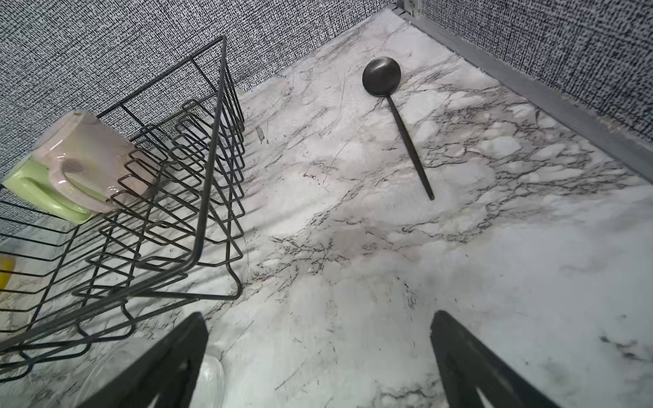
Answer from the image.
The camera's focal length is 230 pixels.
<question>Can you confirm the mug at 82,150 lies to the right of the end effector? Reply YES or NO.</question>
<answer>NO</answer>
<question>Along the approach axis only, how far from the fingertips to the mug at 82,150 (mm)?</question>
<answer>226 millimetres from the fingertips.</answer>
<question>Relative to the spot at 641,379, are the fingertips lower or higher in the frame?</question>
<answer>The fingertips are higher in the frame.</answer>
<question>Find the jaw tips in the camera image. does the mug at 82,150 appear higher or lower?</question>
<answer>In the camera image, the mug at 82,150 appears higher than the jaw tips.</answer>
